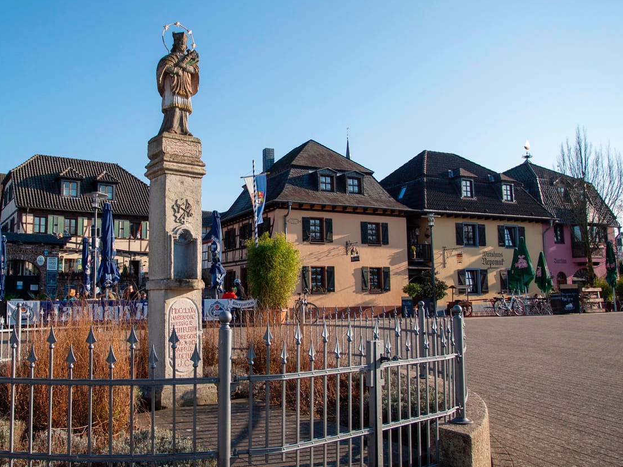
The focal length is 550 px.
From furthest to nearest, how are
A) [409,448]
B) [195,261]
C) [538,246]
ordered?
[538,246], [195,261], [409,448]

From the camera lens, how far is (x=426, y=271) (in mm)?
35017

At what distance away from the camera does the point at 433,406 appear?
5.21 meters

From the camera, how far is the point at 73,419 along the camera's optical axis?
4630 millimetres

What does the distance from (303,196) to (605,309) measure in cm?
1754

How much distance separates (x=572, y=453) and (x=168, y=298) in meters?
4.32

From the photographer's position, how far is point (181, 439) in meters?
4.08

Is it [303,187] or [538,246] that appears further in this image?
[538,246]

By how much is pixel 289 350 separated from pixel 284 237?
17.1 meters

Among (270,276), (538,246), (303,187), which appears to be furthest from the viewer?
(538,246)

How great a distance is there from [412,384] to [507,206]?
3501 centimetres

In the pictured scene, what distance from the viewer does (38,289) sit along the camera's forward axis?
1116 inches

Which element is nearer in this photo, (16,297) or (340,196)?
(16,297)

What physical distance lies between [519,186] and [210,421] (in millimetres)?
38469

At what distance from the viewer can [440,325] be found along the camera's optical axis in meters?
4.80

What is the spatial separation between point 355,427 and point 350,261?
25997mm

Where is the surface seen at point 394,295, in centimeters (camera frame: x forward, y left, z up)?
(3266, -465, -363)

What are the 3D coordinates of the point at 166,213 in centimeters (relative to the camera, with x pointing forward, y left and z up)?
(625, 171, 24)

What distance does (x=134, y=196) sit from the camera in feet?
127

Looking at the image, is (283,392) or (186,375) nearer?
(283,392)

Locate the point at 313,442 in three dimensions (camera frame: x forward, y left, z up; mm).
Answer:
(3372, -2, -1277)

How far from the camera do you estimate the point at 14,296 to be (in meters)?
25.1

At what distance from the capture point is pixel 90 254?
24226 mm
